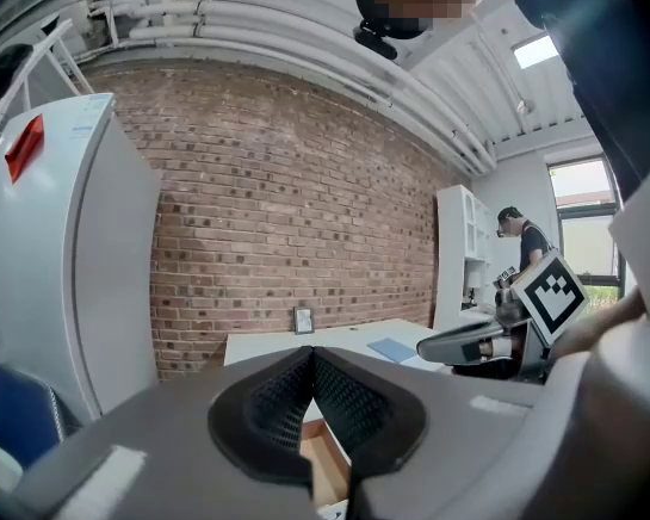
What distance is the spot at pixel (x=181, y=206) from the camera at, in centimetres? 71.4
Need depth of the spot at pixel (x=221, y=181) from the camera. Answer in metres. 0.800
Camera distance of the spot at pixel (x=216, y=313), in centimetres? 79.2
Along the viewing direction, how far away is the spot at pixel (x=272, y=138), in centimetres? 91.9
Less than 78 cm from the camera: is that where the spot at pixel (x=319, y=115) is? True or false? False
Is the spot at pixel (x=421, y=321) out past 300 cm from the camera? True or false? False
